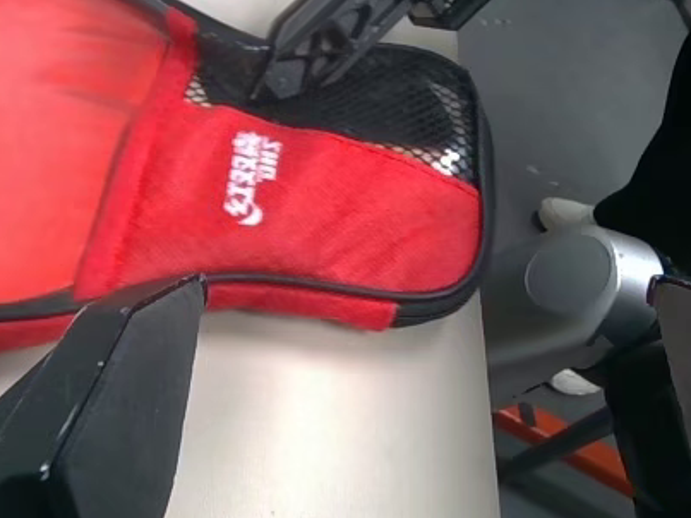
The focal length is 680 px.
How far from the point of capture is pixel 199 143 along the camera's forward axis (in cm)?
22.4

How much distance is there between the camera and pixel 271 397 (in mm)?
201

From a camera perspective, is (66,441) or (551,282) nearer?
(66,441)

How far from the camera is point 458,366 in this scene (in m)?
0.224

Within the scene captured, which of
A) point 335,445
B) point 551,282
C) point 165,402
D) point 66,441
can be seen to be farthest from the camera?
point 551,282

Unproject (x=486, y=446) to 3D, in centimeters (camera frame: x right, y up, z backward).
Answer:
(4.4, -5.8, -21.1)

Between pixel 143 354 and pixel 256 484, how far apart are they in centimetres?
11.9

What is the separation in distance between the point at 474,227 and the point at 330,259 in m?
0.057

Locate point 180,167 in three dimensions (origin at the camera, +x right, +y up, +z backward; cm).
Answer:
(-5.2, 2.9, -21.8)

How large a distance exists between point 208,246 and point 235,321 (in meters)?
0.024

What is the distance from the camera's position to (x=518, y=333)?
438mm

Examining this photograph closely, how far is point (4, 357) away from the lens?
0.186 meters

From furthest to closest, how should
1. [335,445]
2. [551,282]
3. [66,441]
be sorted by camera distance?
1. [551,282]
2. [335,445]
3. [66,441]

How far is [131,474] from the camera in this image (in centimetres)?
7.4

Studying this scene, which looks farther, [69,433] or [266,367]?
[266,367]

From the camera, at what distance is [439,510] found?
19.7 cm

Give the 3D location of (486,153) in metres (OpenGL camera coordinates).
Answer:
(0.054, 0.041, -0.259)

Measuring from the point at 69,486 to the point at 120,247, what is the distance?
0.487 feet

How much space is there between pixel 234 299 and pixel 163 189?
4.2 cm

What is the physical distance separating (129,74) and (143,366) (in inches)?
7.34

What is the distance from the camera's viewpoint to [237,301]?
207 mm

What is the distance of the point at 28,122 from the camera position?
0.730ft
